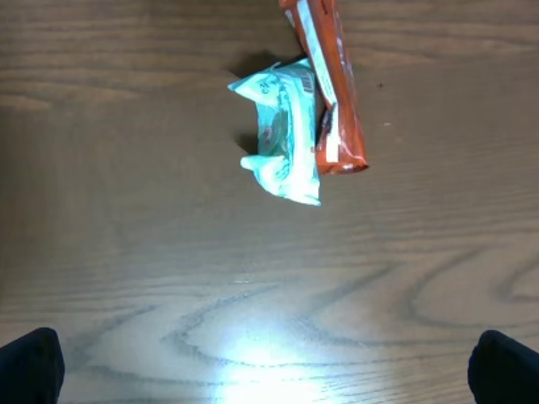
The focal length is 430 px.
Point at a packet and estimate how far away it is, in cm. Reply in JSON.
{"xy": [279, 87], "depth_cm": 33.6}
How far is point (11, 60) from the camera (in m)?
0.36
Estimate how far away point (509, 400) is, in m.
0.08
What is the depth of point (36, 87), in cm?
36.3
